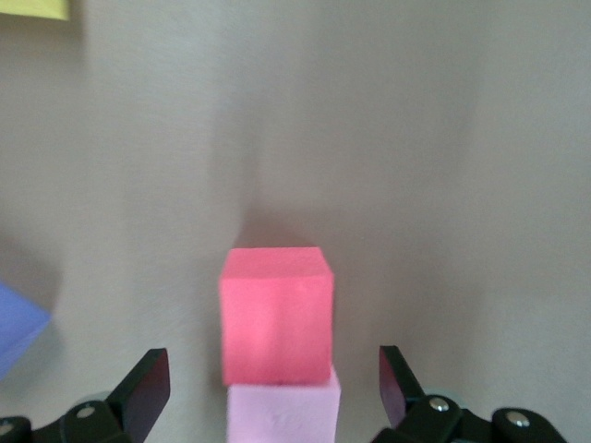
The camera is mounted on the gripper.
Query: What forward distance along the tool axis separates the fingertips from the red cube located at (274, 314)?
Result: 26mm.
